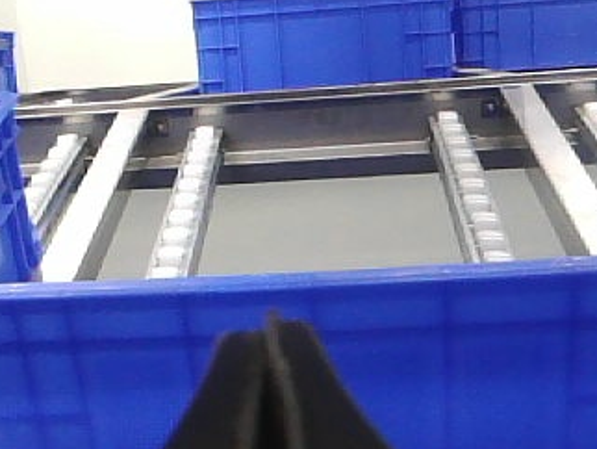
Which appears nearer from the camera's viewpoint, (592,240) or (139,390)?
(139,390)

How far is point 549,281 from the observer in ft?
1.531

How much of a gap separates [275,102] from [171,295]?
25.29 inches

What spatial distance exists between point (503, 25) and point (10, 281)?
3.676 ft

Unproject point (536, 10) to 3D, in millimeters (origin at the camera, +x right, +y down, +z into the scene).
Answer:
(421, -379, 1603)

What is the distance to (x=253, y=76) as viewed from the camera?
4.651 feet

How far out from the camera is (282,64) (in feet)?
4.622

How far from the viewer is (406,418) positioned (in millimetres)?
509

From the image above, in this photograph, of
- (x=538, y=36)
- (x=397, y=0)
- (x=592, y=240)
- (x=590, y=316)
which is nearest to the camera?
(x=590, y=316)

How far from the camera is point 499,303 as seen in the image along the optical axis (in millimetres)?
474

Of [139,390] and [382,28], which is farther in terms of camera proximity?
[382,28]

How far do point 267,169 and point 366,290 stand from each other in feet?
2.096

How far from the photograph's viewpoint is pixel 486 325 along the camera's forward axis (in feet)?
1.574

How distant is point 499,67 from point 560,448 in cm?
120.9

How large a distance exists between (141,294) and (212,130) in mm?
620

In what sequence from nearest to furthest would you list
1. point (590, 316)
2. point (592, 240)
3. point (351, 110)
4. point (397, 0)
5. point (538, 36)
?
point (590, 316) → point (592, 240) → point (351, 110) → point (397, 0) → point (538, 36)

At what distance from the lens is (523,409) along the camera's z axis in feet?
1.653

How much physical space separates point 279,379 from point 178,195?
85.8cm

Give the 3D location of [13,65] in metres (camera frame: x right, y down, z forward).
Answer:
(-0.638, -0.354, 1.994)

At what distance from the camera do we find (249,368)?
4.02 inches

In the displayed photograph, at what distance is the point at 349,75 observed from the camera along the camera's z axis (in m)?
1.413

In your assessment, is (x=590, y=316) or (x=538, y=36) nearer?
(x=590, y=316)

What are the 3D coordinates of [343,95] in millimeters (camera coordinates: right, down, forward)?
(55, -155, 1087)
